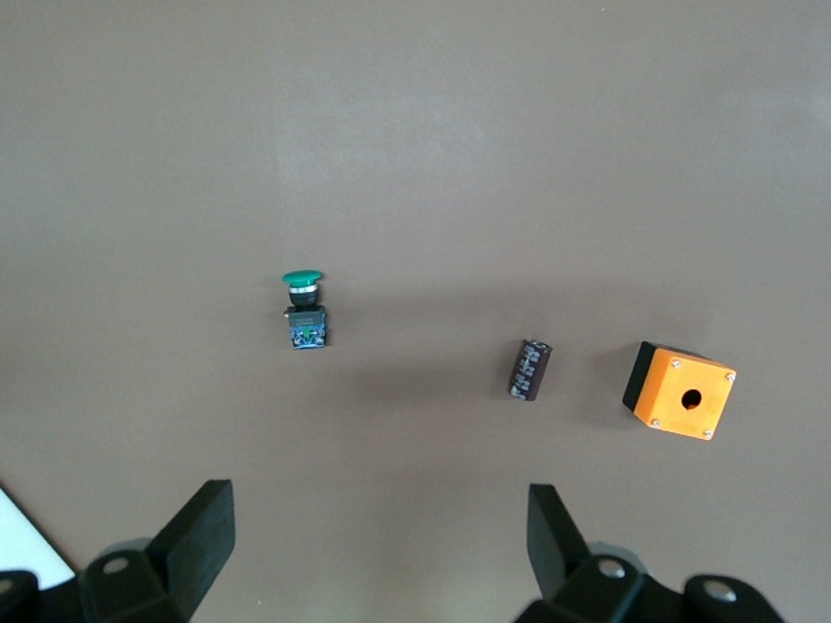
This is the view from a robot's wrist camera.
Q: Which horizontal direction does the green cap at (301, 278) take toward the orange box at (679, 388) in this image, right or left? Format: JSON
A: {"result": "right"}
Q: If the goal is to widen the gap to the green cap at (301, 278), should the gripper travel up or down in the image? Format: JSON
A: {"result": "down"}
Q: For reaching the green cap at (301, 278), does the orange box at (679, 388) go up or down in the picture? Format: JSON
A: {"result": "up"}
